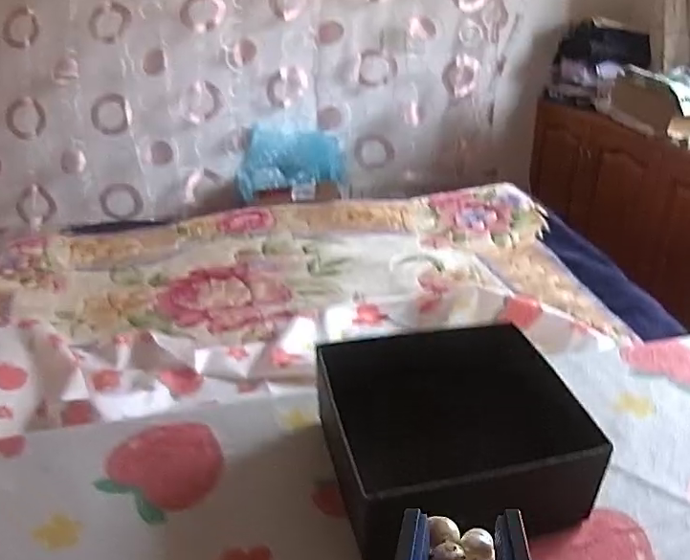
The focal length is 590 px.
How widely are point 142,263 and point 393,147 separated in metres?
1.197

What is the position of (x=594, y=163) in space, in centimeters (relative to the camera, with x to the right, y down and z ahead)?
(86.4, -44.1, 194.2)

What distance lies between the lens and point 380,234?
138.4 centimetres

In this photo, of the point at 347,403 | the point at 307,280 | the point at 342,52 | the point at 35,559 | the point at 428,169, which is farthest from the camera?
the point at 428,169

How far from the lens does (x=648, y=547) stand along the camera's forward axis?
0.852ft

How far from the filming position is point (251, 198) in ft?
6.540

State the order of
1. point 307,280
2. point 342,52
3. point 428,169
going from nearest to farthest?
point 307,280 → point 342,52 → point 428,169

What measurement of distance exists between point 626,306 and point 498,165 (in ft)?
4.358

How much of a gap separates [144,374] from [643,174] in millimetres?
1579

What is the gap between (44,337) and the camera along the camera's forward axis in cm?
94.8

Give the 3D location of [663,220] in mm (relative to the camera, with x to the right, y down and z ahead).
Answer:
(965, -214, 1627)

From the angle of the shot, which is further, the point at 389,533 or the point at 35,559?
the point at 35,559

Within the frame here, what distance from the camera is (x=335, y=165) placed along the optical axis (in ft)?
6.860

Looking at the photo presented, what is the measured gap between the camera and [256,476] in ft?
1.071

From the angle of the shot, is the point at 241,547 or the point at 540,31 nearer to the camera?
the point at 241,547

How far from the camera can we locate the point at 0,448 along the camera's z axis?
349mm

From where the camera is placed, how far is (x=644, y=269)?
173.2cm

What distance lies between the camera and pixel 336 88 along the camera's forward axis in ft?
6.826

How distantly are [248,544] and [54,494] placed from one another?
13.3cm

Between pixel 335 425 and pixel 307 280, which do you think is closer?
pixel 335 425

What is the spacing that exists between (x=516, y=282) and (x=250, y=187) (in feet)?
3.783

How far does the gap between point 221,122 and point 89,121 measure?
0.478m

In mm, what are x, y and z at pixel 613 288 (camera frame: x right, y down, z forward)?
(559, 7, 1146)
